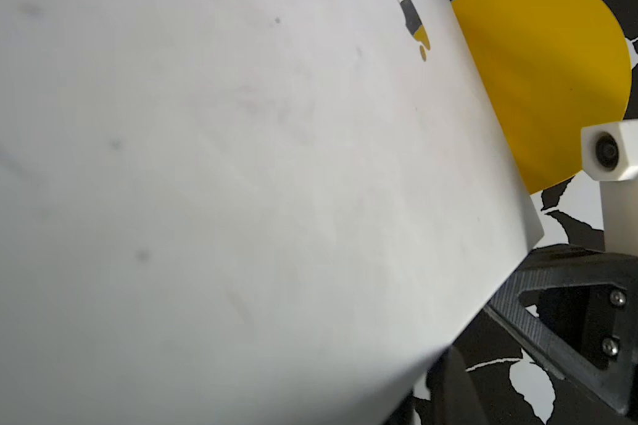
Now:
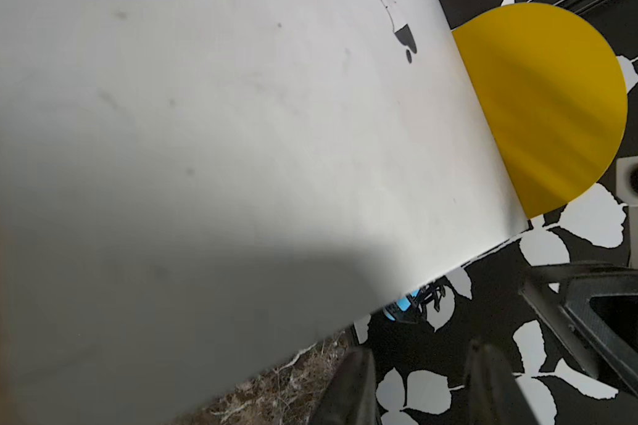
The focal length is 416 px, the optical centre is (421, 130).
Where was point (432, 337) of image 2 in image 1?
hidden
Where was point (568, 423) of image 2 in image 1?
[565, 409]
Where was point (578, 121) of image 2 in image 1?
[580, 93]
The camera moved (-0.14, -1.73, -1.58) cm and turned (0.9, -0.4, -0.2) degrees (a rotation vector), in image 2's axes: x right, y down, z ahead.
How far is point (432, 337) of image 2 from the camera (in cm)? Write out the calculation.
Match in image 1: hidden, so can't triangulate
Estimated depth ≈ 79.0 cm
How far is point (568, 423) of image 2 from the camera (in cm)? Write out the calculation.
Match in image 1: (565, 409)
Lens distortion: small, but non-square pixels can throw off triangulation
Estimated depth ≈ 68.9 cm
